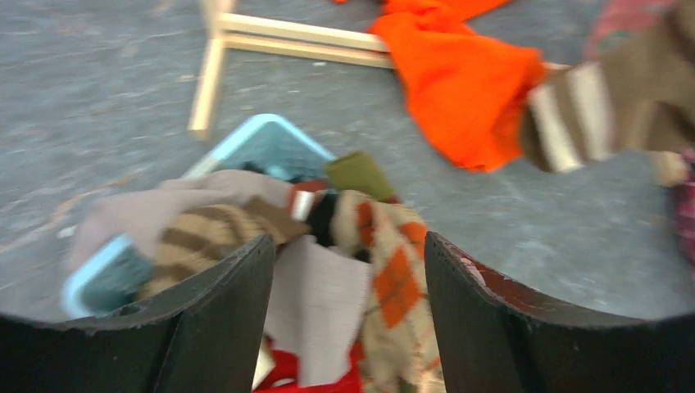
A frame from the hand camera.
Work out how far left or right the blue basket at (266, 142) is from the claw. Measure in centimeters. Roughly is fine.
8 to the left
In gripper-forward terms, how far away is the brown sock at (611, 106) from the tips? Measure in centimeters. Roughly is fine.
17
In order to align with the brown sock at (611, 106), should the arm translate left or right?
right
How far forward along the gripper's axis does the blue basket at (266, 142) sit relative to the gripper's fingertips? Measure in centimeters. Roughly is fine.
17
